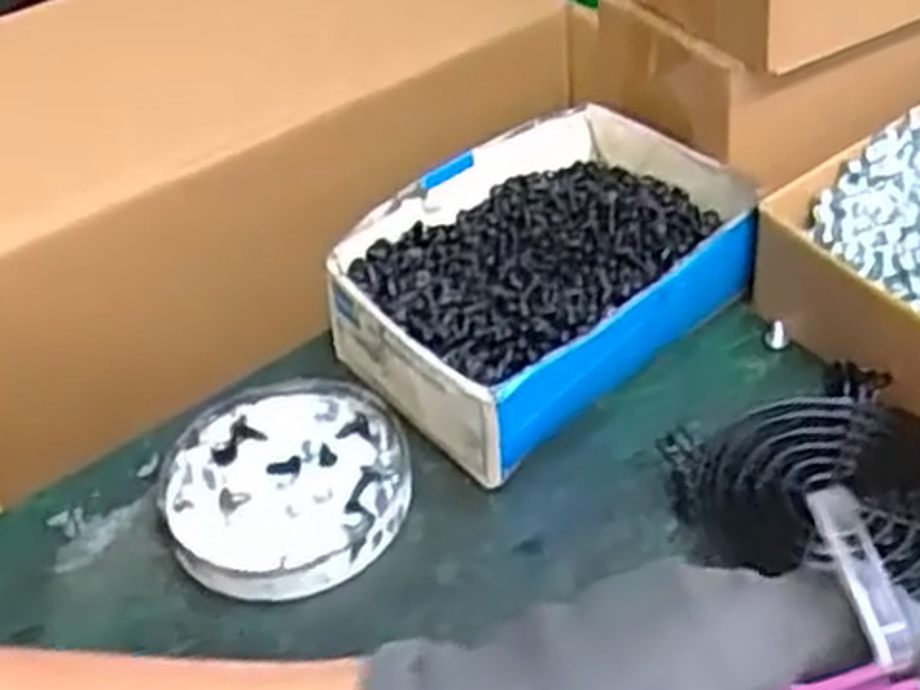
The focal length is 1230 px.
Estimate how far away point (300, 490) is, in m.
0.435
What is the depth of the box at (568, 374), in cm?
50.6
